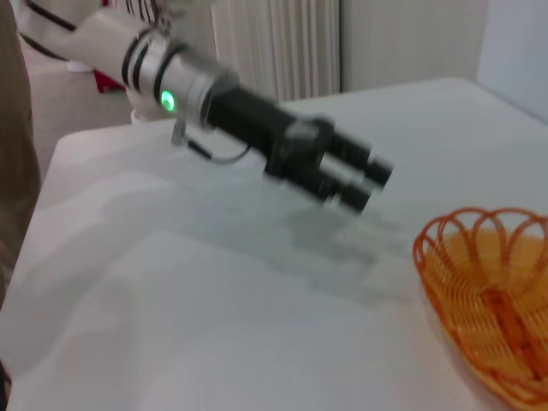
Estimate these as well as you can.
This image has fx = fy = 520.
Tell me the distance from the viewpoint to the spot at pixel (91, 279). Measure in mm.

Close to 420 millimeters.

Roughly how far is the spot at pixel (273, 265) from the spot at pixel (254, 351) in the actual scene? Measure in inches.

Best guess: 3.5 inches.

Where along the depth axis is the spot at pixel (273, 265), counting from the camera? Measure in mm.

417 millimeters, roughly.

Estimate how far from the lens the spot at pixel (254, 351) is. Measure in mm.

Somewhere near 342 millimeters.

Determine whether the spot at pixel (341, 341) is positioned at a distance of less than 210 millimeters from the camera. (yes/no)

no

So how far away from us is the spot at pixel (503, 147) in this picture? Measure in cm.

56.8 centimeters or so.

